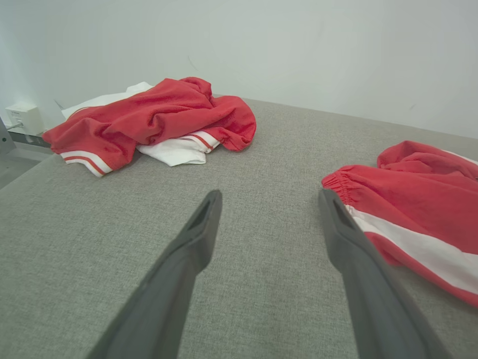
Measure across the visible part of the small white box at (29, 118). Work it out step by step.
Real size ~ 9.3 cm
Opposite edges: (11, 121), (40, 117)
Apparent size = sqrt((40 - 11)**2 + (121 - 117)**2) = 29 px
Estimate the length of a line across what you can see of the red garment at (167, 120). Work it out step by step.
Real size ~ 23.8 cm
Opposite edges: (47, 142), (248, 106)
Apparent size = sqrt((248 - 47)**2 + (142 - 106)**2) = 204 px
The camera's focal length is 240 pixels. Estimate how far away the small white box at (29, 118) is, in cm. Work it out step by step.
Depth = focal length * real size / apparent size = 240 * 9.3 / 29 = 77.0 cm
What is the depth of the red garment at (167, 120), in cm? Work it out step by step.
Depth = focal length * real size / apparent size = 240 * 23.8 / 204 = 28.0 cm
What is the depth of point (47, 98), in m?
0.757
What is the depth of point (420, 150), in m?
0.253
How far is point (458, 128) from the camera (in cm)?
61.7
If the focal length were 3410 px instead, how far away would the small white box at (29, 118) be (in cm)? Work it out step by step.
Depth = focal length * real size / apparent size = 3410 * 9.3 / 29 = 1093.6 cm
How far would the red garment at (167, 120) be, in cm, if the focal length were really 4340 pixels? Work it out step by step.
Depth = focal length * real size / apparent size = 4340 * 23.8 / 204 = 506.3 cm
